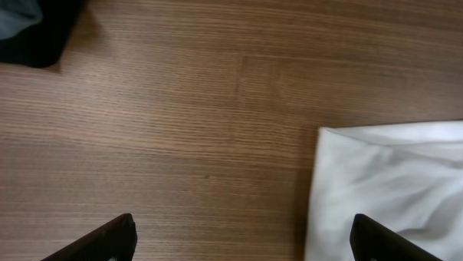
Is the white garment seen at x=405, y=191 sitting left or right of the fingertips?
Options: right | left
right
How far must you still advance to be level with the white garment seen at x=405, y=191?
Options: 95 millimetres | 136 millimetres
136 millimetres
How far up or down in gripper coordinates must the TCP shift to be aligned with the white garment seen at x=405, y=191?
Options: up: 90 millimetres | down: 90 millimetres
down: 90 millimetres
